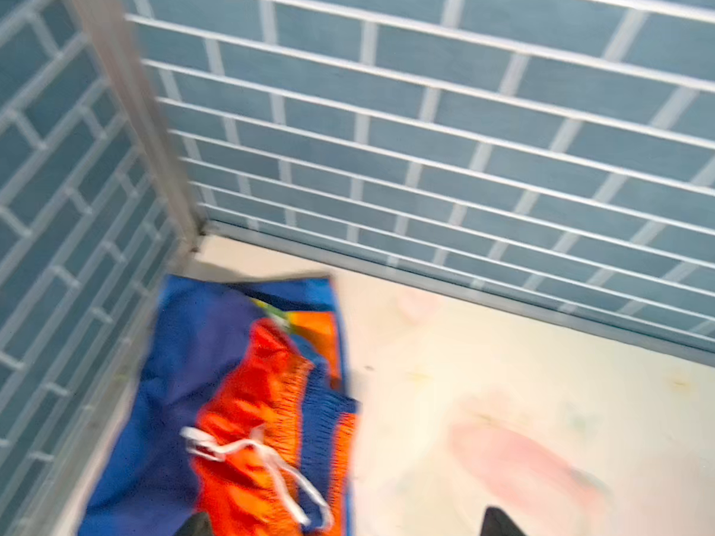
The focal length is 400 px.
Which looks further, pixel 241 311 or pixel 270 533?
pixel 241 311

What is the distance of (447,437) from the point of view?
1.516 ft

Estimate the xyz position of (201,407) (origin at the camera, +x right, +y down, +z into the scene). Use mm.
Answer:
(-170, 142, 420)

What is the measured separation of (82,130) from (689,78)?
0.526 meters

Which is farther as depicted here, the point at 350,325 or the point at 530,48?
the point at 350,325

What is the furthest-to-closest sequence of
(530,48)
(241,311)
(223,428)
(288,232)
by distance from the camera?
(288,232) → (241,311) → (223,428) → (530,48)

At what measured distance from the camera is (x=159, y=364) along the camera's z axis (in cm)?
43.9

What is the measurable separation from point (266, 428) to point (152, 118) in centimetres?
33.8

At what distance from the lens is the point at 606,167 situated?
0.372 m

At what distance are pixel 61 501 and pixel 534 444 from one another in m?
0.528

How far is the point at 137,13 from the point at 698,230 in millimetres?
555

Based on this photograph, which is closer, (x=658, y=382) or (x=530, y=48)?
(x=530, y=48)

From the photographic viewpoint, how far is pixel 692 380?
53.1cm

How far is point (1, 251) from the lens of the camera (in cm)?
34.1

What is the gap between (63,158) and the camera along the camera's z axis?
0.386 metres

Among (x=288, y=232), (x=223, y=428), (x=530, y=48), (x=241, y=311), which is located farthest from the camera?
(x=288, y=232)

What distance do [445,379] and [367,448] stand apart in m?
0.128

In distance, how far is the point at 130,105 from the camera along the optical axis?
0.436 meters

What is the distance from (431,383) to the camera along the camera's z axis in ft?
1.631

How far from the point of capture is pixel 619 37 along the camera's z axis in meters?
0.293

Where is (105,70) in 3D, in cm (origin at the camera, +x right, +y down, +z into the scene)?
(-25.6, -18.5, 40.6)

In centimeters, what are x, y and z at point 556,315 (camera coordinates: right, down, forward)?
(27.2, 6.4, 55.5)

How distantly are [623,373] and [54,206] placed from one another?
688mm
